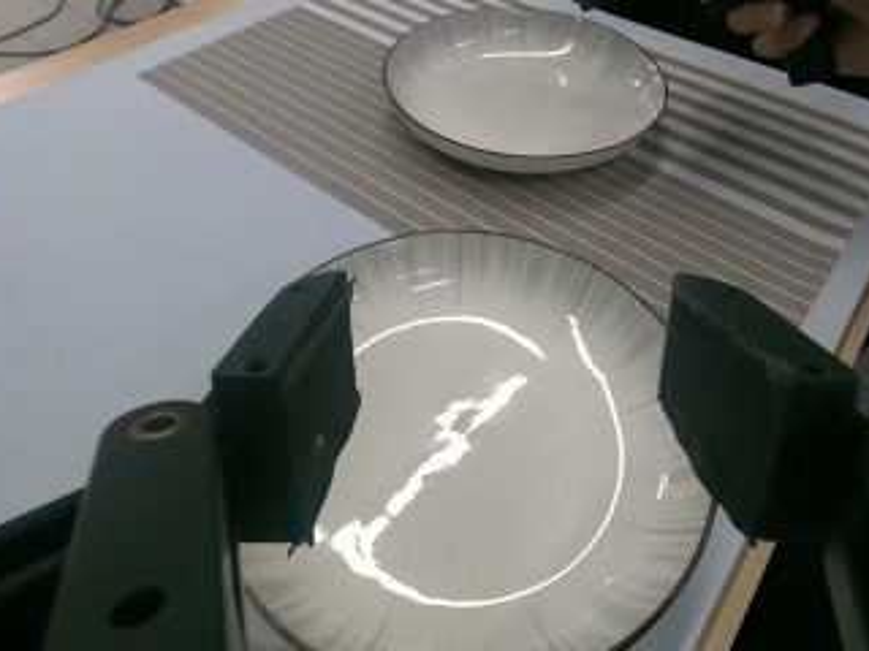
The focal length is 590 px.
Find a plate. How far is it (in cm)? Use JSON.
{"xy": [530, 90], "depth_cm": 42.0}
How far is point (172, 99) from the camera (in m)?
0.399
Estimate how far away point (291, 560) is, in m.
0.194
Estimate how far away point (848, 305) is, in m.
0.304
